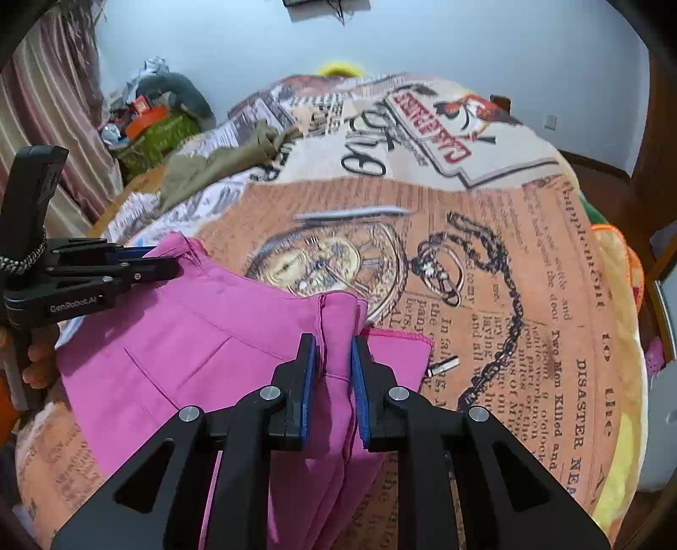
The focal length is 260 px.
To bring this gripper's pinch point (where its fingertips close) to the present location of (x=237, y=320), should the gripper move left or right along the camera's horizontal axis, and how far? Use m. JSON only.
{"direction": "left", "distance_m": 0.057}

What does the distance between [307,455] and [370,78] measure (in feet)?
2.405

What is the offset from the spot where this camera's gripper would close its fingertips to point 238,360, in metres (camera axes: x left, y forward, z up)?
(0.051, 0.000, -0.006)

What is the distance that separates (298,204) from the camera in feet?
0.921

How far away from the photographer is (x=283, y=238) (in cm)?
23.8

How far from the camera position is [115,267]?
0.445 feet

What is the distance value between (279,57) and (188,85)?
0.590 meters

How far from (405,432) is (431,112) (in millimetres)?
444

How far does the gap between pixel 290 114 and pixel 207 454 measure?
609 millimetres

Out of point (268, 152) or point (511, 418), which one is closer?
point (511, 418)

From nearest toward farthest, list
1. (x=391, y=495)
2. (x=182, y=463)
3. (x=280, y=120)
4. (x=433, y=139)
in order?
(x=182, y=463) < (x=391, y=495) < (x=433, y=139) < (x=280, y=120)

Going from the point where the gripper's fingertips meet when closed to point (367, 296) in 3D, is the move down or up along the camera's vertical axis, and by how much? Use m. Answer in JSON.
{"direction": "up", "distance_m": 0.026}

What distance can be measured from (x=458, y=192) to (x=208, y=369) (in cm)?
27.6

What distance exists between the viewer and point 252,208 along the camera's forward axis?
0.963 feet

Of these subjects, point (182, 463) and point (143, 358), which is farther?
point (143, 358)

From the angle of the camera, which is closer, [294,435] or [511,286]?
[294,435]

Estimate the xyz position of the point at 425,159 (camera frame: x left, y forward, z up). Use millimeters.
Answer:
(-117, 285, 150)

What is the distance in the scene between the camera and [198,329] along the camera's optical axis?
0.479ft

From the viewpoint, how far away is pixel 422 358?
13.4 centimetres

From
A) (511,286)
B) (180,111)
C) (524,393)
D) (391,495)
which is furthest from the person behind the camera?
(180,111)

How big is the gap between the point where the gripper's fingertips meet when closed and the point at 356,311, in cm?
2.5

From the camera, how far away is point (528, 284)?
0.528 feet

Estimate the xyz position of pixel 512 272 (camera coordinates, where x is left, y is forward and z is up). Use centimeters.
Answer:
(-14.3, 17.1, 0.6)

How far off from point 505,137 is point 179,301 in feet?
1.338

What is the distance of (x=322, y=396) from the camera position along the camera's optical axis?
0.107 m

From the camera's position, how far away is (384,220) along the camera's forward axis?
0.226 meters

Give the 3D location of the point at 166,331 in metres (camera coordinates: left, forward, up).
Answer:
(0.109, 0.146, -0.033)
